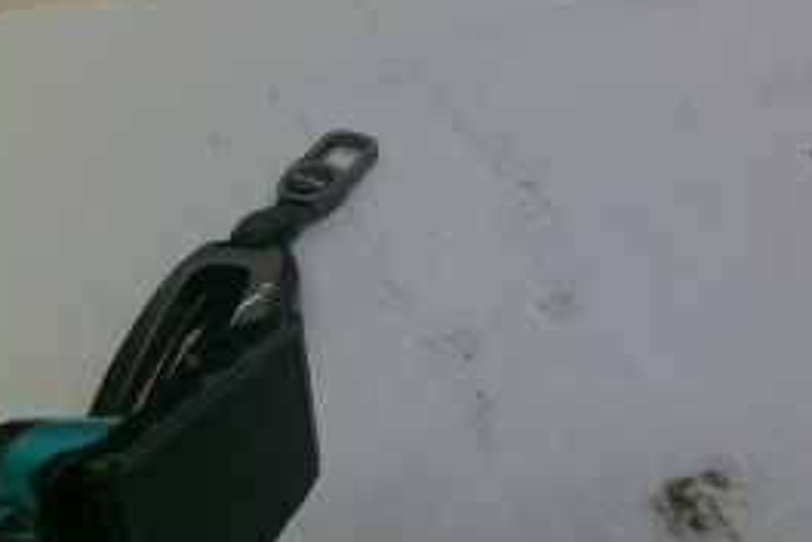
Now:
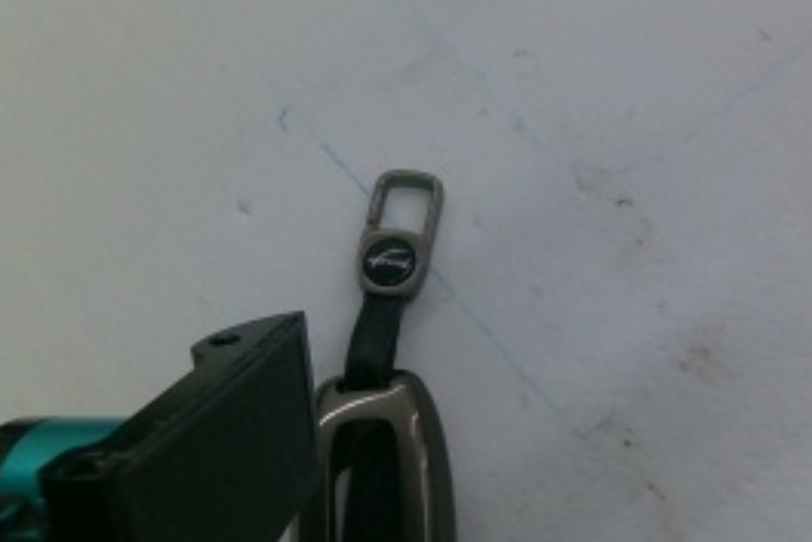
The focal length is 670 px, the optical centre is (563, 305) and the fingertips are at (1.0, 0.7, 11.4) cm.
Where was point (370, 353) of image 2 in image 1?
[257, 229]
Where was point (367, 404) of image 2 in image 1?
[235, 255]
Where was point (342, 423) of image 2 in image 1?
[206, 265]
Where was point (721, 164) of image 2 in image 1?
[623, 174]
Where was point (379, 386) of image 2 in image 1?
[255, 247]
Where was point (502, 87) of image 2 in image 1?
[455, 101]
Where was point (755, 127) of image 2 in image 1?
[660, 155]
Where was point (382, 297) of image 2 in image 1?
[292, 201]
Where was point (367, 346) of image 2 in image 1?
[257, 225]
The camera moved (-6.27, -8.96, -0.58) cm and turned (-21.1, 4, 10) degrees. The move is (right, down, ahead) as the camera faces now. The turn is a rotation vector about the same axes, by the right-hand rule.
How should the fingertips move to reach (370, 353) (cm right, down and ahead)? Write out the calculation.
In image 1: (257, 229)
Lens distortion: small
Without the rotation = (257, 229) rotated by (21.1, -4, -10) degrees = (129, 19)
Parallax in y = 19 - 353 = -334 px
Pixels from centre = 19 - 305 = -286 px
Depth = (focal length * move down - pixels from centre * move ahead) / parallax = (670 * (-8.96) - (-286) * (-0.58)) / (-334) = (-6003.2 - 165.88) / (-334) = -6169.08 / (-334) = 18.5 cm
Right of the camera = (x - centre x) * depth / focal length = (370 - 563) * 18.5 / 670 = -5.3 cm
Down from the camera = (y - centre y) * depth / focal length = (353 - 305) * 18.5 / 670 = 1.3 cm
Offset = (right, down, depth) - fingertips = (-5.3, 1.3, 18.5) - (1.0, 0.7, 11.4) = (-6.3, 0.6, 7.1) cm
Would the fingertips close on that exact spot? no
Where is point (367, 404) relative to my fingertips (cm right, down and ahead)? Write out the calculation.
In image 1: (235, 255)
Lens distortion: small
Without the rotation = (235, 255) rotated by (21.1, -4, -10) degrees = (115, 55)
Parallax in y = 55 - 404 = -349 px
Pixels from centre = 55 - 305 = -250 px
Depth = (focal length * move down - pixels from centre * move ahead) / parallax = (670 * (-8.96) - (-250) * (-0.58)) / (-349) = (-6003.2 - 145) / (-349) = -6148.2 / (-349) = 17.6 cm
Right of the camera = (x - centre x) * depth / focal length = (367 - 563) * 17.6 / 670 = -5.1 cm
Down from the camera = (y - centre y) * depth / focal length = (404 - 305) * 17.6 / 670 = 2.6 cm
Offset = (right, down, depth) - fingertips = (-5.1, 2.6, 17.6) - (1.0, 0.7, 11.4) = (-6.1, 1.9, 6.2) cm
Would the fingertips close on that exact spot? no
